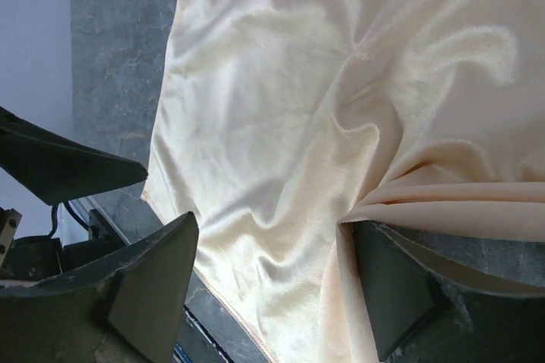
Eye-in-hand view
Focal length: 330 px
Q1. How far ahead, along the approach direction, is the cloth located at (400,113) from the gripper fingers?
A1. 0.062m

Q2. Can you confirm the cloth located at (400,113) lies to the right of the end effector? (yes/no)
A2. yes

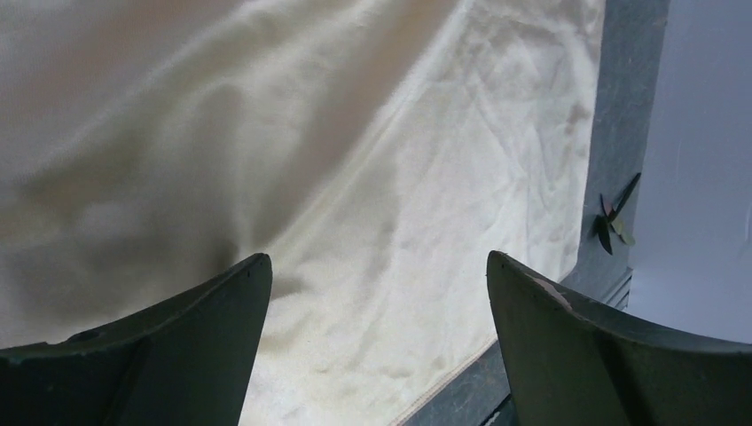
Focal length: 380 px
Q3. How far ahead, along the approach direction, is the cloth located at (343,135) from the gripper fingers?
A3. 0.064m

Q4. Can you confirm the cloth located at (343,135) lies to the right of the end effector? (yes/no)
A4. no

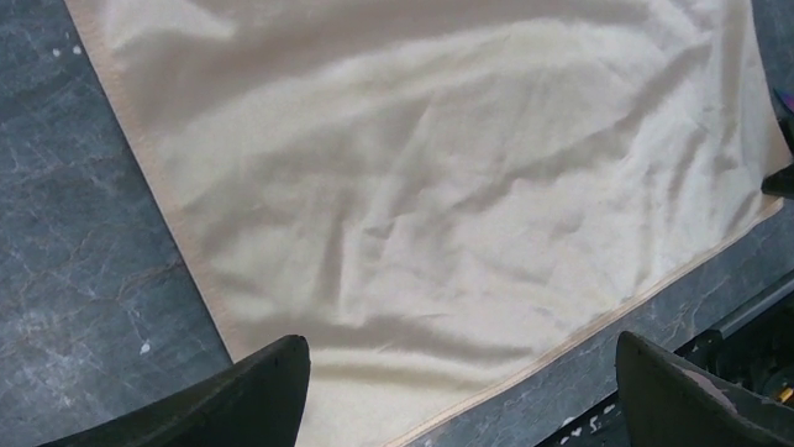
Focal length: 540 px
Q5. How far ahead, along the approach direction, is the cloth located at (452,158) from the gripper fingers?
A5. 0.178m

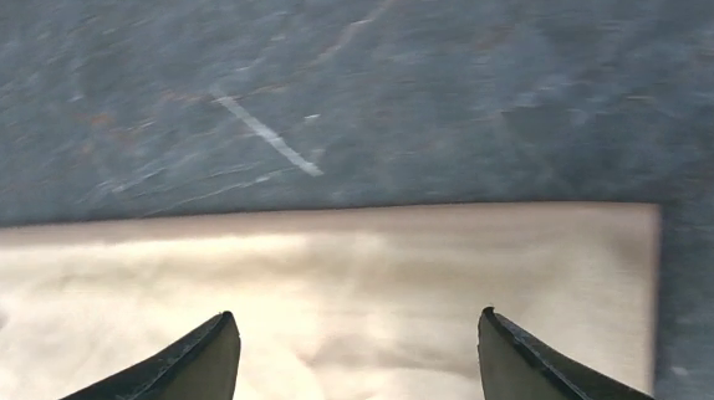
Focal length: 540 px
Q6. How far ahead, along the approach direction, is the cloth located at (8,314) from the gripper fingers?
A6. 0.096m

